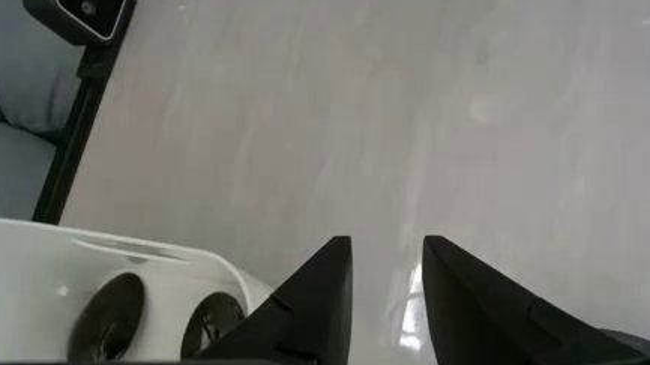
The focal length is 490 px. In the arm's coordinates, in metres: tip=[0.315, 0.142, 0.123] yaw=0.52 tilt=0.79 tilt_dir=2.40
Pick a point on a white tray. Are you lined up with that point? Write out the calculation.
White tray: pixel (9, 256)
Spot straight below the gripper: (457, 321)
Offset right in the picture ≈ -0.178 m
Offset up in the picture ≈ 0.023 m
Picture right, in the arm's axes = (cos(yaw), sin(yaw)) = (cos(0.52), sin(0.52)) = (0.868, 0.497)
Picture up, in the arm's axes = (-sin(yaw), cos(yaw)) = (-0.497, 0.868)
Move = offset right × picture right + offset up × picture up = -0.178 × (0.868, 0.497) + 0.023 × (-0.497, 0.868) = (-0.166, -0.069) m
New position = tip + move = (0.315, 0.142) + (-0.166, -0.069) = (0.149, 0.073) m
Distance to move = √((-0.166)² + (-0.069)²) = 0.180 m
Lined up (within 0.02 m)? 0.180 ≥ 0.02, so no
